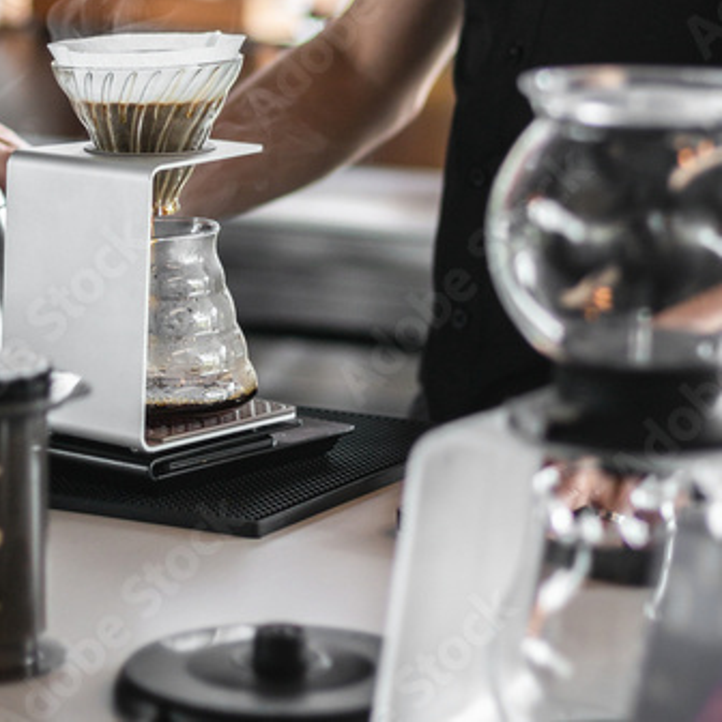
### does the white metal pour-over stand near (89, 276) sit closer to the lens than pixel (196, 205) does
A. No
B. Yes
B. Yes

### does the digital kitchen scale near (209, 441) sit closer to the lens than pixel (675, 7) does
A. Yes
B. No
A. Yes

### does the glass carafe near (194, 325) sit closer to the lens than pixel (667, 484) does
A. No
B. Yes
A. No

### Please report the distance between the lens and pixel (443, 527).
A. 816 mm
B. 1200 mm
B. 1200 mm

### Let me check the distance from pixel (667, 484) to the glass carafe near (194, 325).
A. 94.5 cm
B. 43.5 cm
B. 43.5 cm

